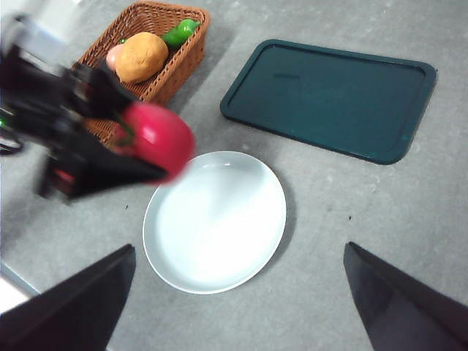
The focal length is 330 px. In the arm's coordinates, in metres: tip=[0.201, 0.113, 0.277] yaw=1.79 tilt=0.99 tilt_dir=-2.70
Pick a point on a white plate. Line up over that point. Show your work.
White plate: pixel (213, 224)
Where the gripper would land: (319, 341)
Gap right in the picture: about -0.112 m
Gap up in the picture: about 0.132 m
Picture right, in the arm's axes = (cos(yaw), sin(yaw)) = (cos(1.79), sin(1.79)) = (-0.217, 0.976)
Picture up, in the arm's axes = (-sin(yaw), cos(yaw)) = (-0.976, -0.217)
Move = gap right * picture right + gap up * picture up = -0.112 * (-0.217, 0.976) + 0.132 * (-0.976, -0.217) = (-0.105, -0.138) m
Goal = tip + move = (0.201, 0.113) + (-0.105, -0.138) = (0.096, -0.025) m
Distance to move = sqrt((-0.105)^2 + (-0.138)^2) = 0.173 m
Already lined up (within 0.02 m)? 0.173 >= 0.02, so no
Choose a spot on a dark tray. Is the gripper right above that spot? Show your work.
Dark tray: pixel (353, 104)
Where the gripper would land: (319, 341)
Gap right in the picture: about 0.082 m
Gap up in the picture: about 0.281 m
Picture right, in the arm's axes = (cos(yaw), sin(yaw)) = (cos(1.79), sin(1.79)) = (-0.217, 0.976)
Picture up, in the arm's axes = (-sin(yaw), cos(yaw)) = (-0.976, -0.217)
Move = gap right * picture right + gap up * picture up = 0.082 * (-0.217, 0.976) + 0.281 * (-0.976, -0.217) = (-0.292, 0.019) m
Goal = tip + move = (0.201, 0.113) + (-0.292, 0.019) = (-0.091, 0.132) m
Distance to move = sqrt((-0.292)^2 + 0.019^2) = 0.293 m
Lined up (within 0.02 m)? 0.293 >= 0.02, so no
